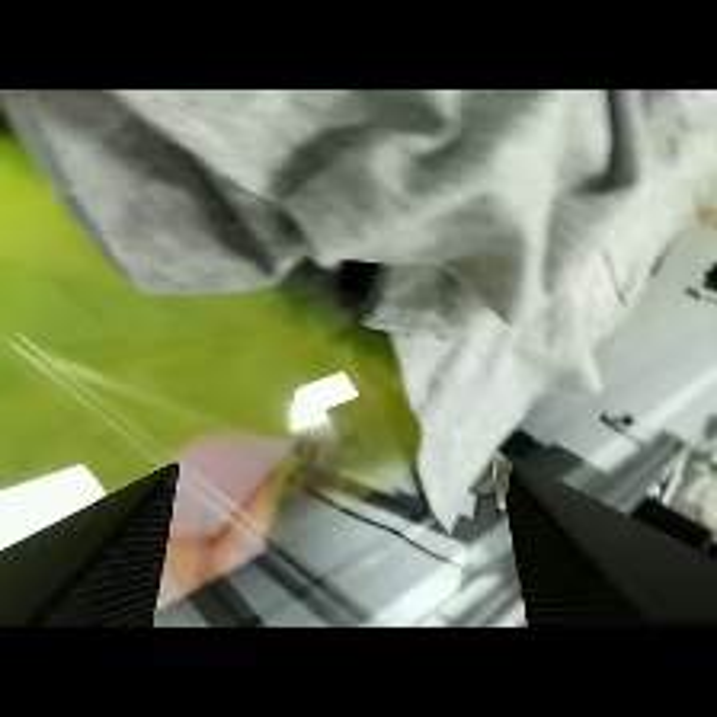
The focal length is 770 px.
(1) I'd like to know the distance between the point at (532, 392) and the point at (376, 484). I need it in m. Just the number.
Solution: 0.163
(2) I want to know how far the point at (94, 267) is from the point at (177, 360). I need it in m. Just the number.
Solution: 0.048
(3) Which one is closer to the lens, the point at (532, 392) or the point at (72, 318), in this image?
Solution: point at (72, 318)
(4) How far into the scene is the point at (635, 280), counting from the camera, in m? Just the number.
Solution: 0.558
(5) I'd like to know which is nearer the camera: the point at (177, 360) or the point at (376, 484).
Solution: point at (177, 360)
(6) How far away from the viewer does the point at (94, 267) sit, in m? Just the number.
Solution: 0.214
(7) The point at (561, 177) — depth, in m? Just the number.
Solution: 0.397
(8) Measure how far the point at (635, 280) and the point at (72, 318) are from each other. I need it in m. Just the number.
Solution: 0.453
